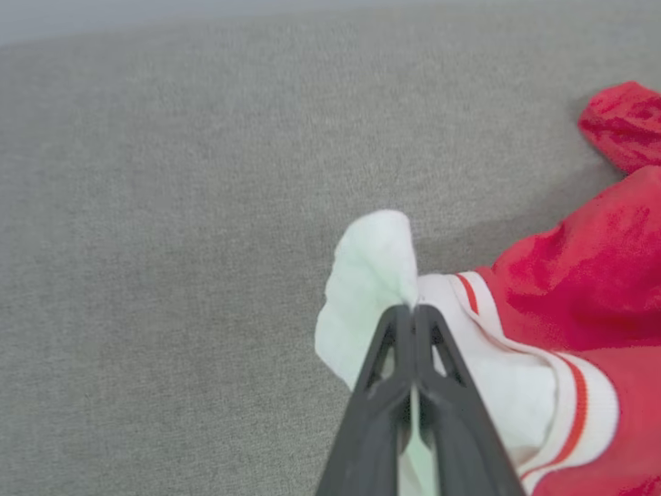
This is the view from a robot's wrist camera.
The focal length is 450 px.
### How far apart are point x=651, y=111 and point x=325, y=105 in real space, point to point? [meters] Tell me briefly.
The distance of point x=651, y=111 from point x=325, y=105 is about 0.215 meters.

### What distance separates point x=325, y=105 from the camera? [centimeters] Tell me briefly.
The distance from the camera to point x=325, y=105 is 29.2 centimeters.

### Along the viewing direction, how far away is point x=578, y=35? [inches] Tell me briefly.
The estimated depth of point x=578, y=35 from the camera is 11.4 inches.

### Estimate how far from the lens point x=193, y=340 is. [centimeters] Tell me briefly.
In this image, the depth of point x=193, y=340 is roughly 26.4 centimeters.

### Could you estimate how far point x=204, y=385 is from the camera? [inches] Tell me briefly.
Point x=204, y=385 appears at a camera distance of 10.1 inches.

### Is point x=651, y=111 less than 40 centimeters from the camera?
yes

